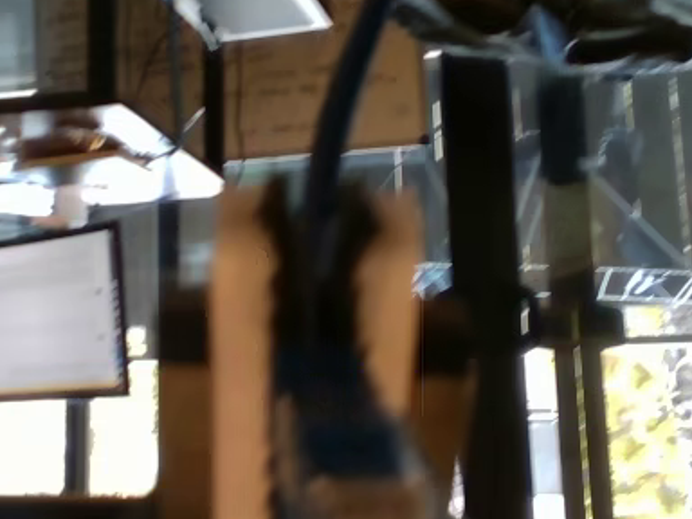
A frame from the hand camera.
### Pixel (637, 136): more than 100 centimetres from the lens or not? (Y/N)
Y.

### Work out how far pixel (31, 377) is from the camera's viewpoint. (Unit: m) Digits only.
2.09

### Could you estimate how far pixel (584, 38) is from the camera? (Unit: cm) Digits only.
193

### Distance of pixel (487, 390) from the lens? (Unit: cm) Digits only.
250

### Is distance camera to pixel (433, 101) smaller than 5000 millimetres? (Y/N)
Y.

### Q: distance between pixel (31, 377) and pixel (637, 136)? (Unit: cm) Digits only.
186

